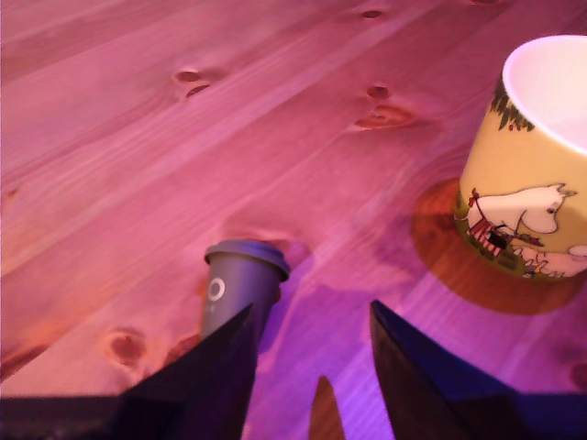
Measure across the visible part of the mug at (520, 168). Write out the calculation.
True size ≈ 10.0 cm
Edge pixels: (520, 47), (520, 276)
Apparent size = 276 − 47 = 229 px
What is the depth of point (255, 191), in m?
0.226
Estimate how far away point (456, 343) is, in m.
0.178
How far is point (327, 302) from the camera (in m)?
0.187
